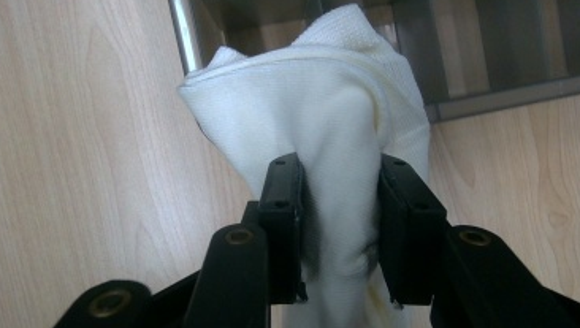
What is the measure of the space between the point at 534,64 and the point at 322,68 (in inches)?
7.01

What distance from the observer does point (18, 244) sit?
219mm

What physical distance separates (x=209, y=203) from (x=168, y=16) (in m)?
0.121

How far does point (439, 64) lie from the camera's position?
19.0 centimetres

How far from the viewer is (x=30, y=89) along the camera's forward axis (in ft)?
0.709

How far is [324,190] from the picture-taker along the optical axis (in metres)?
0.093

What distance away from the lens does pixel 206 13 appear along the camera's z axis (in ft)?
0.591

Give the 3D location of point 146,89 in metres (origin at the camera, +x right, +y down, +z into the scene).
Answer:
(-0.090, -0.047, 0.220)

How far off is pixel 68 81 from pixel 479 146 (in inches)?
10.71

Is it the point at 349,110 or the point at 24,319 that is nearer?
the point at 349,110

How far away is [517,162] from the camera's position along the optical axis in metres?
0.237

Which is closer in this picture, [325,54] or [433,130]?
[325,54]

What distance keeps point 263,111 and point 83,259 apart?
187mm

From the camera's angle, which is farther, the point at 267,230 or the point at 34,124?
the point at 34,124

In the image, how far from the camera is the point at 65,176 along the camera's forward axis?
0.719 ft

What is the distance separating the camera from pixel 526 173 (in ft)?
0.780

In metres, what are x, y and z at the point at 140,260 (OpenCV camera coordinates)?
(-0.096, 0.062, 0.224)

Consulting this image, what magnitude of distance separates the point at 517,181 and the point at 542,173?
2.0 centimetres

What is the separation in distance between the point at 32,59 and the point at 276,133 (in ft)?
0.640

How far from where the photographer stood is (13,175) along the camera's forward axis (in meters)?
0.218

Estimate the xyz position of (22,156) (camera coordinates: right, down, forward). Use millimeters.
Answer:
(-165, -5, 217)
